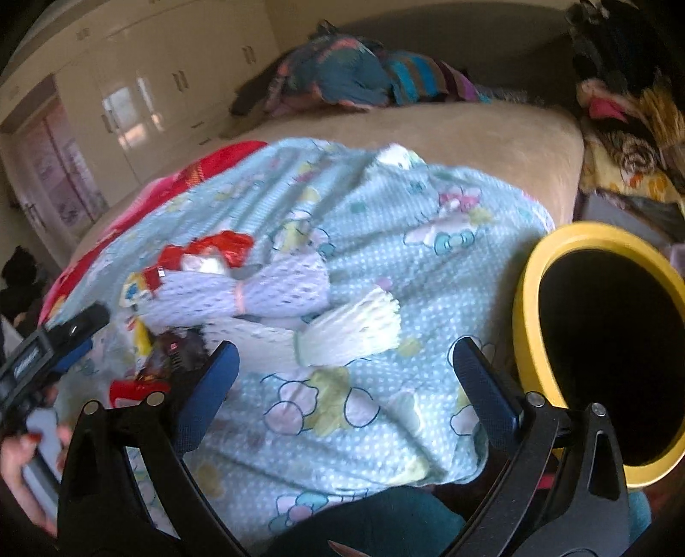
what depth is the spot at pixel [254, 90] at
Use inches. Roughly 47.3 in
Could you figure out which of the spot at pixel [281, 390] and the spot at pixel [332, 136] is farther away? The spot at pixel [332, 136]
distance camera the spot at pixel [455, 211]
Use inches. Roughly 10.4 in
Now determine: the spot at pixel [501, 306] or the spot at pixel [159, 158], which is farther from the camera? The spot at pixel [159, 158]
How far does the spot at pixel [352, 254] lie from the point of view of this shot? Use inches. Roughly 10.1 in
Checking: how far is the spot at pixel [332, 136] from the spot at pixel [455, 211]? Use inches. Roughly 22.8 in
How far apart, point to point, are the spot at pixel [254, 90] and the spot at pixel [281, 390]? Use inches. Roughly 63.0 in
